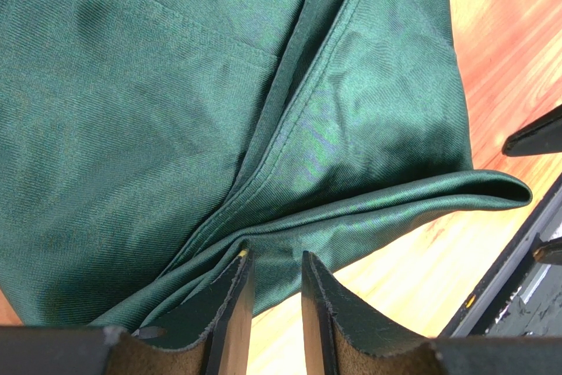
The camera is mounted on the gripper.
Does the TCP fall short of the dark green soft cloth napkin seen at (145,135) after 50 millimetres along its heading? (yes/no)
No.

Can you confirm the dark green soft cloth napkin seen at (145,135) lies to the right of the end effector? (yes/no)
No.

